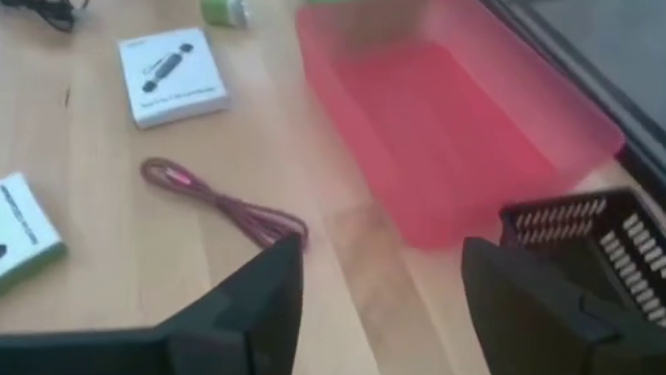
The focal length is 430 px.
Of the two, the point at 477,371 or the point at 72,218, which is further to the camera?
the point at 72,218

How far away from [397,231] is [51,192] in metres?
0.277

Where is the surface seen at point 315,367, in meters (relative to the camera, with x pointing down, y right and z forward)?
(0.116, -0.011, 0.274)

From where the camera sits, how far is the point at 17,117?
0.391 m

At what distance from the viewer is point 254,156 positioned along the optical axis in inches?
14.86

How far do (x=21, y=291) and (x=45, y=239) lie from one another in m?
0.037

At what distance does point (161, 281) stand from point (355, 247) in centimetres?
14.2

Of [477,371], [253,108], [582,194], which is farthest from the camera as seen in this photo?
[253,108]

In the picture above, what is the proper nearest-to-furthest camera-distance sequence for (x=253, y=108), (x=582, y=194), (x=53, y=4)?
(x=582, y=194) → (x=253, y=108) → (x=53, y=4)

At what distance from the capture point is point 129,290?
0.299 m

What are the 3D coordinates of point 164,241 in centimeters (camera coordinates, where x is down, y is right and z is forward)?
(4.1, -12.6, 32.3)

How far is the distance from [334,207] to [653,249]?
0.235m

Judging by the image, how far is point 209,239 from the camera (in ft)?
1.070

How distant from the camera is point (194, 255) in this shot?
31.8 centimetres

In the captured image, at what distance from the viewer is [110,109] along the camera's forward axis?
1.321 feet

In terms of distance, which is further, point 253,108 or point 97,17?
point 97,17

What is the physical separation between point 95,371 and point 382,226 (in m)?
0.312

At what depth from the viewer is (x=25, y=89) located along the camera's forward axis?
41.2 cm

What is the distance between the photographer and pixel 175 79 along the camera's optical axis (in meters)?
0.408

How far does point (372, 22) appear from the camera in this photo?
0.445 metres

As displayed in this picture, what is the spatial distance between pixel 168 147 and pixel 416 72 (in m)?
0.262

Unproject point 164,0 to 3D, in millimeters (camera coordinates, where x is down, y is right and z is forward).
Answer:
(-223, -201, 513)

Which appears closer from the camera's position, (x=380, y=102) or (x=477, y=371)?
(x=477, y=371)
